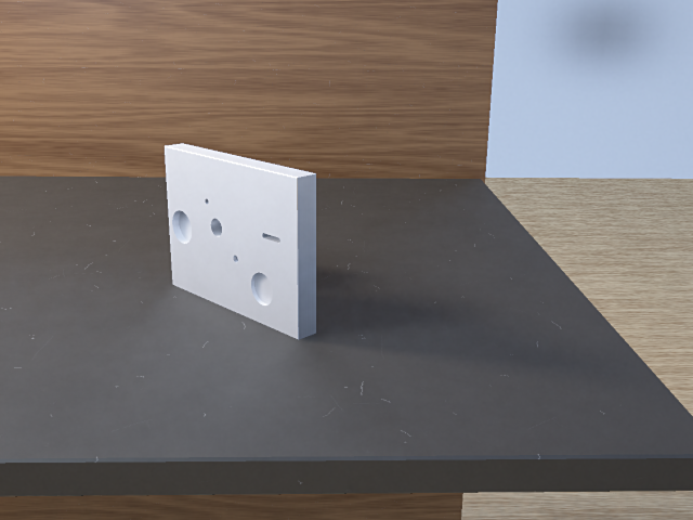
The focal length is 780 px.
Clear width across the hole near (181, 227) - 4 cm
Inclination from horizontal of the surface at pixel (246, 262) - 90°
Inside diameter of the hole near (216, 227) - 2 cm
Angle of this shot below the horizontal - 18°
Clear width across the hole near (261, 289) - 3 cm
